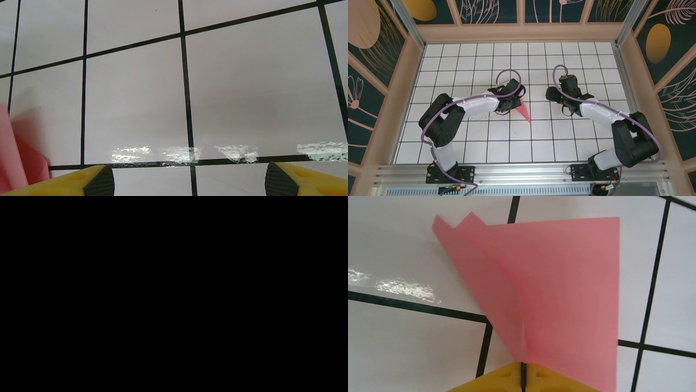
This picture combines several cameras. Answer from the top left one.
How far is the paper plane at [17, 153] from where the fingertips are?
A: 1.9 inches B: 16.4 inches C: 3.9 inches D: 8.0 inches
D
